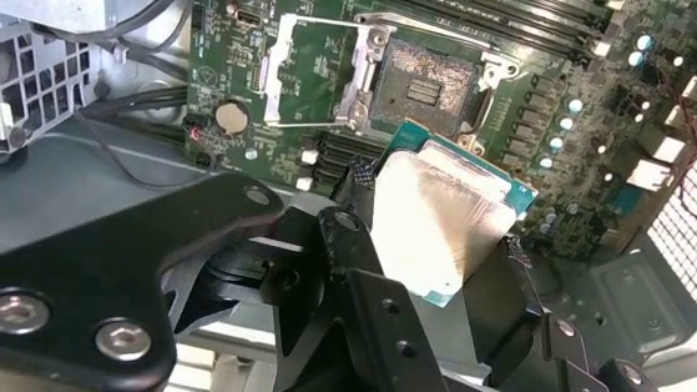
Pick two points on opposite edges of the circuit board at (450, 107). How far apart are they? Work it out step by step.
Physical span ≈ 30.0 cm
Opposite edges: (190, 107), (663, 107)
Span in pixels = 663 − 190 = 473 px
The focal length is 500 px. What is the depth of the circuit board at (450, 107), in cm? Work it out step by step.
Distance from the camera = focal length × physical span ÷ span in pixels = 500 × 30.0 ÷ 473 = 31.7 cm
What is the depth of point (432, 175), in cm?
13.7
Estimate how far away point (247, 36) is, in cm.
29.2
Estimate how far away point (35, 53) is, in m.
0.255
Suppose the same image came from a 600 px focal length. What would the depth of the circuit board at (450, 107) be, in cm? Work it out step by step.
Distance from the camera = focal length × physical span ÷ span in pixels = 600 × 30.0 ÷ 473 = 38.1 cm
